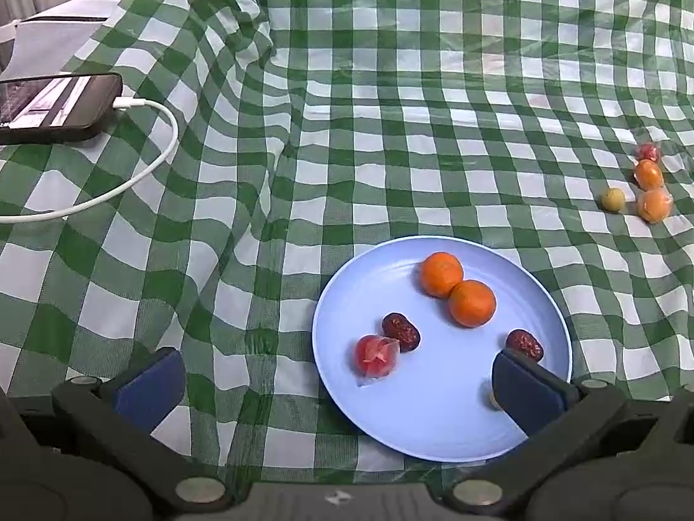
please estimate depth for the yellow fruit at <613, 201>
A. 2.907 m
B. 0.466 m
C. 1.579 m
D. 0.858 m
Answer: B
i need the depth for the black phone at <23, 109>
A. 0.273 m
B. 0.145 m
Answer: A
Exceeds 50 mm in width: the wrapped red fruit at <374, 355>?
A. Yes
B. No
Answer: B
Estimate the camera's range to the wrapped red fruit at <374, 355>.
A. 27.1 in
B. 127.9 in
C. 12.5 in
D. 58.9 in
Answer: C
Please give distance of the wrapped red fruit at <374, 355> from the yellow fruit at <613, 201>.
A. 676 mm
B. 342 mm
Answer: B
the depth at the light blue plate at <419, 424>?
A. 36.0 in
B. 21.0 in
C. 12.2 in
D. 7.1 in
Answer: C
